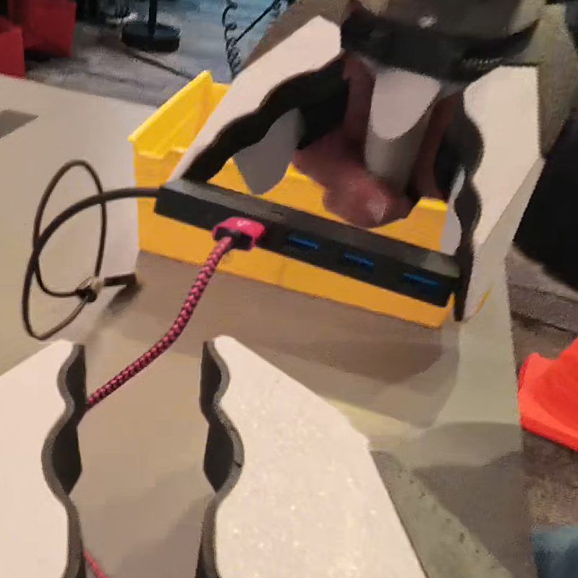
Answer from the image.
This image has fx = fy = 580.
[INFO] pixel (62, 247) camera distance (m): 0.51
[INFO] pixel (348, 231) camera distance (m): 0.22
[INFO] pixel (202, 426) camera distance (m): 0.37
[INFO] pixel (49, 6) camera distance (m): 3.22
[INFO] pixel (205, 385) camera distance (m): 0.12
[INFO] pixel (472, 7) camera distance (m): 0.27
